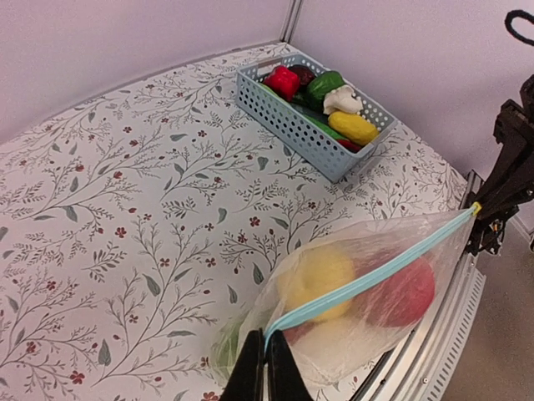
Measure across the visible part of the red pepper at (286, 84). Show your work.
True span ≈ 6.3 cm
Endpoints: (270, 72), (296, 91)
Span in pixels = √((296 - 270)² + (91 - 72)²) = 32 px
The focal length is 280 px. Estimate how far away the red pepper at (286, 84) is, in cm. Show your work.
Depth = focal length × true span / span in pixels = 280 × 6.3 / 32 = 55.1 cm
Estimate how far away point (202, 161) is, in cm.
46.9
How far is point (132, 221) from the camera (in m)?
0.379
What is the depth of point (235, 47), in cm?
75.1
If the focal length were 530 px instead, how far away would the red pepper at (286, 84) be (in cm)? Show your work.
Depth = focal length × true span / span in pixels = 530 × 6.3 / 32 = 104.3 cm
